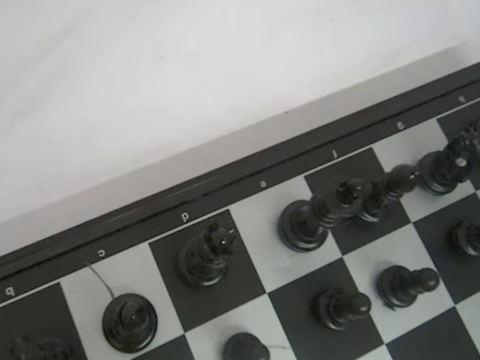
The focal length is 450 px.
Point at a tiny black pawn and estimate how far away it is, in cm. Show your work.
Location: (341, 308)
Endpoints: (313, 303), (366, 316)
Apparent size = sqrt((366 - 313)^2 + (316 - 303)^2) = 55 px
True size ≈ 2.1 cm
Depth = focal length * true size / apparent size = 450 * 2.1 / 55 = 17.2 cm
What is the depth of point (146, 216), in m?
0.177
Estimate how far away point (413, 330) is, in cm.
18.1
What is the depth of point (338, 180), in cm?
18.9
